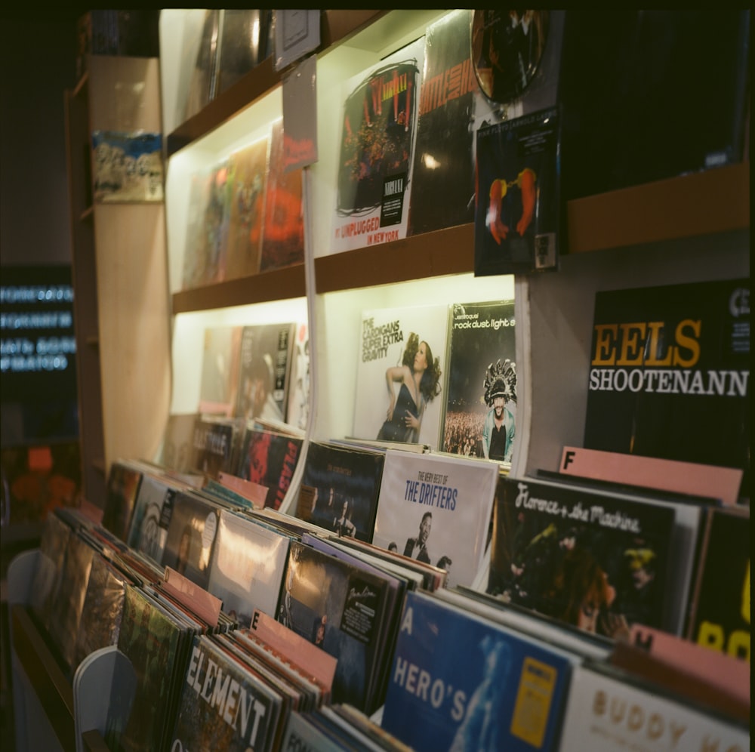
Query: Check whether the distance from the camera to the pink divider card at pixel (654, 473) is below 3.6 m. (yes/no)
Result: Yes
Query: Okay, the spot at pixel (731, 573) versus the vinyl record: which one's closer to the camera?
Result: Between the spot at pixel (731, 573) and the vinyl record, the one more in the foreground is the spot at pixel (731, 573).
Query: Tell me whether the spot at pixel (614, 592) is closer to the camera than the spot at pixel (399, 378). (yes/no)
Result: Yes
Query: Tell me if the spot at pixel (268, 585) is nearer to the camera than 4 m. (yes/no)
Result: Yes
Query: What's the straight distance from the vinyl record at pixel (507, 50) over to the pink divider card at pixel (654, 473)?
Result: The vinyl record at pixel (507, 50) and the pink divider card at pixel (654, 473) sit about 0.63 m from each other.
